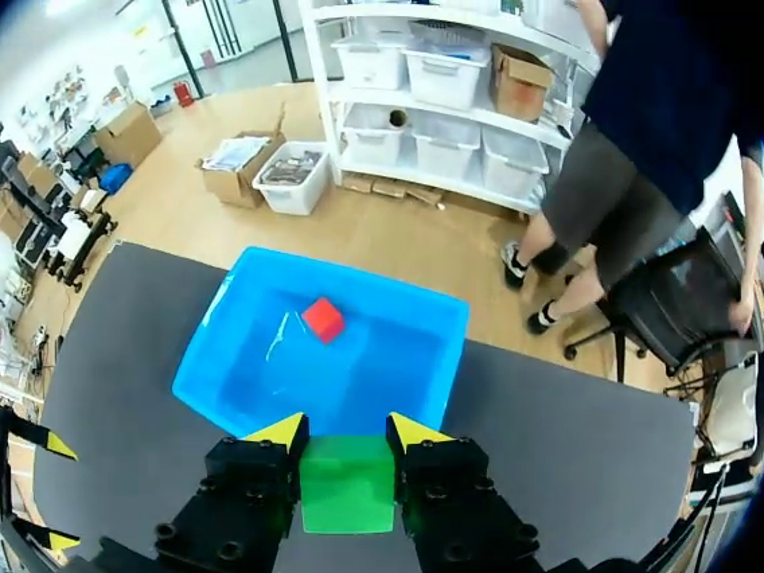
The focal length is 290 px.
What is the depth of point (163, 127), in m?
2.269
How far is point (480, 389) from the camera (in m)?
0.260
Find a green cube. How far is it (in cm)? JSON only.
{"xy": [346, 471], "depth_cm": 8.9}
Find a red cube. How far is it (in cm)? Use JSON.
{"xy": [323, 316], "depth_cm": 27.1}
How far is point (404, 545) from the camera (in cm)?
19.9
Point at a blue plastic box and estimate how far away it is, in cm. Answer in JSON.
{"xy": [254, 369], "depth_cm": 28.7}
